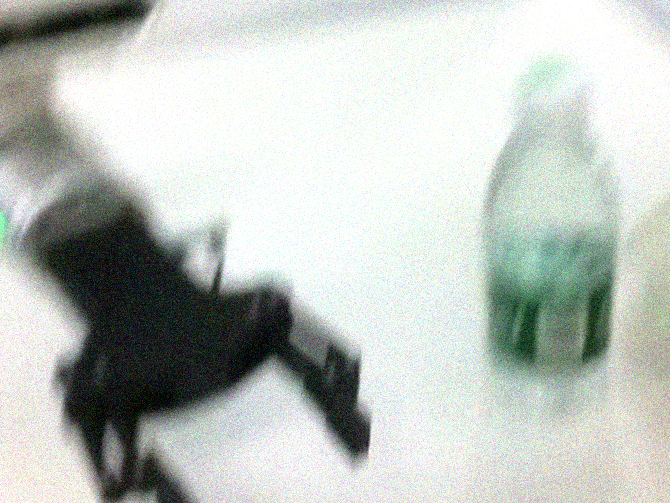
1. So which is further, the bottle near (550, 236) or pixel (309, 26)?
Pixel (309, 26)
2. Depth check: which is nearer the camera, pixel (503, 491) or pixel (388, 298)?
Pixel (503, 491)
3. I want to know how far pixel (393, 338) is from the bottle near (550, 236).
136 mm
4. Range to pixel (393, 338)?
547 mm
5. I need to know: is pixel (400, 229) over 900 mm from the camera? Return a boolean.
False
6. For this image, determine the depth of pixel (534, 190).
428 mm
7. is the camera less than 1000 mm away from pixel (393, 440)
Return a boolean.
True
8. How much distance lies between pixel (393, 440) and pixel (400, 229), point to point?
168 mm
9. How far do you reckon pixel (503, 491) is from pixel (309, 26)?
526 mm
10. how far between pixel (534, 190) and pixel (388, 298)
163 mm
